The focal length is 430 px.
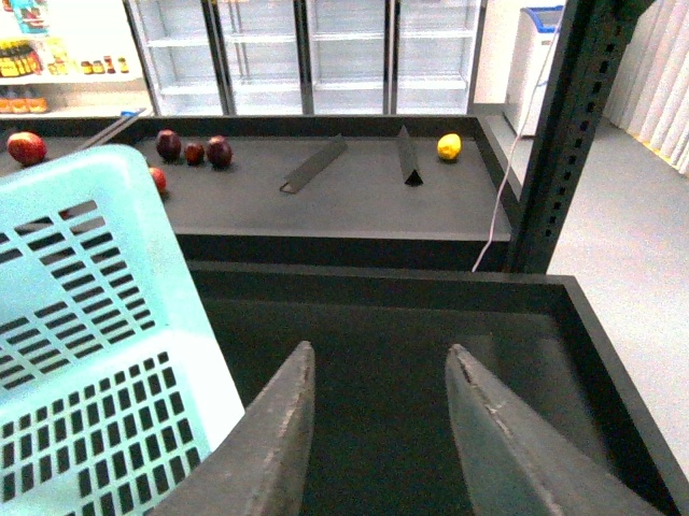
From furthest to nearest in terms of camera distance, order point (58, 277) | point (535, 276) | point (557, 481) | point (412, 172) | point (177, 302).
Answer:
point (412, 172), point (535, 276), point (58, 277), point (177, 302), point (557, 481)

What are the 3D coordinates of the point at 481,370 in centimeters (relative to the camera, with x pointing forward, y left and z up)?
(8.6, -2.8, -2.2)

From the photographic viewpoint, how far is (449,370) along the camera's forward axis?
0.10 meters

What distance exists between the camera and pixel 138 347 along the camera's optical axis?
1.265ft

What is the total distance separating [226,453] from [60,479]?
0.36 meters

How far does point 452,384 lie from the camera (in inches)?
3.74

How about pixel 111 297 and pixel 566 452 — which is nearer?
pixel 566 452

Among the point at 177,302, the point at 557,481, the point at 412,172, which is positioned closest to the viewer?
the point at 557,481

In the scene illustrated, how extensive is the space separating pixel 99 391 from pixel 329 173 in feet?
3.06

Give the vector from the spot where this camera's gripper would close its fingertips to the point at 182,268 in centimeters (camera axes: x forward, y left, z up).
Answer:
(12.0, 9.1, 2.0)

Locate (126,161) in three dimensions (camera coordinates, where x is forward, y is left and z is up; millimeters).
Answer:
(279, 143, 67)

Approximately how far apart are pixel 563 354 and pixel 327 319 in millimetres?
386

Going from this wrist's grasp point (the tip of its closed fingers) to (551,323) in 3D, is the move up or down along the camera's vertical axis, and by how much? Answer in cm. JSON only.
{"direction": "down", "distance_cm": 8.0}

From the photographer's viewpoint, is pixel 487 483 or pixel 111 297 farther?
pixel 111 297

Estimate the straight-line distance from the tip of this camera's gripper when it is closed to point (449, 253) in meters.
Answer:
0.74

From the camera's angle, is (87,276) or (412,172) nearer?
(87,276)

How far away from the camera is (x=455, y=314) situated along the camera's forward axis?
0.75m

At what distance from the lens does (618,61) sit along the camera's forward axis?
527mm

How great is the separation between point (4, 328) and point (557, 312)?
2.421 ft

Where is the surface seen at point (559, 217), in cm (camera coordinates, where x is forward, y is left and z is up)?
(67.2, -33.8, 7.2)

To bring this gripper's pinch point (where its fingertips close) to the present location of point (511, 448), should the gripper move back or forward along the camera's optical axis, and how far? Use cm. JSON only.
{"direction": "back", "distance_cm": 3.2}

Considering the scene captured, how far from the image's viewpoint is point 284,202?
107.5 centimetres

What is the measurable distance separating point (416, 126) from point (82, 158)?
4.081 feet

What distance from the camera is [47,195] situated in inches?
10.97

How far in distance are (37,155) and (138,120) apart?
1.057ft

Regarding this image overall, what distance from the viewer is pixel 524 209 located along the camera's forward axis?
0.70m

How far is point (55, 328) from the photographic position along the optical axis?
340 mm
